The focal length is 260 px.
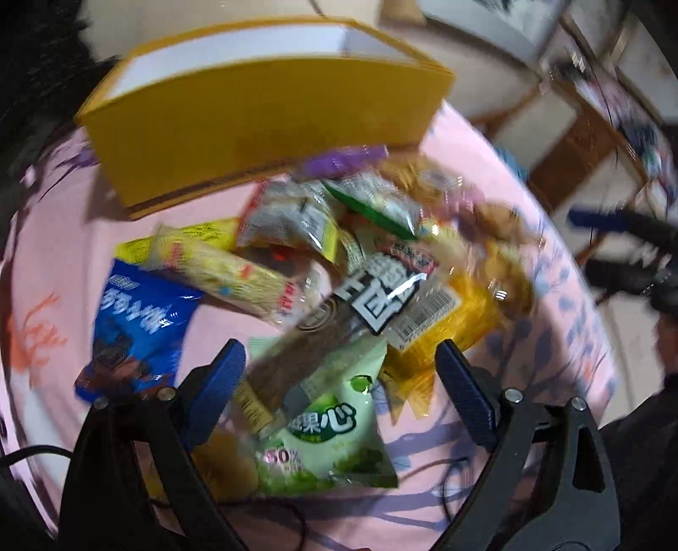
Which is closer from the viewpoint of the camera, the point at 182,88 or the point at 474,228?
the point at 182,88

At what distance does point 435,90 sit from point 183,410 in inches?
11.60

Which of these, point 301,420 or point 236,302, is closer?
point 301,420

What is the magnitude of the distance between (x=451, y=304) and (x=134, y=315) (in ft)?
0.667

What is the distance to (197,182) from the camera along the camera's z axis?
193 mm

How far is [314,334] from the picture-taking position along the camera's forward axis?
130mm

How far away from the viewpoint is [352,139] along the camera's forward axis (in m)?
0.227

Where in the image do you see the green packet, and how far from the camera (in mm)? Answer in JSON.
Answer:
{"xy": [334, 429], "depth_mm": 124}

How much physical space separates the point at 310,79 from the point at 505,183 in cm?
30.5

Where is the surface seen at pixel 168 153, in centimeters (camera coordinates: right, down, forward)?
(-13.0, -8.9, 15.2)

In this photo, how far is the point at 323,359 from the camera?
12.7 centimetres

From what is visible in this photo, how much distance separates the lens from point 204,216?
0.200 m

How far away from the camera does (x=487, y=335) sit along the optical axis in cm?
19.3

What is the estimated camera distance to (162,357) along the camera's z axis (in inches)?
5.14

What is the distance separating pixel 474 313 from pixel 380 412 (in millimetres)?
91

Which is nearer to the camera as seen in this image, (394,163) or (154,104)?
(154,104)

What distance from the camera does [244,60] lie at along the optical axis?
4.69 inches

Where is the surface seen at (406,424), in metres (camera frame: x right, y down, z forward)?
(0.046, 0.107, 0.152)
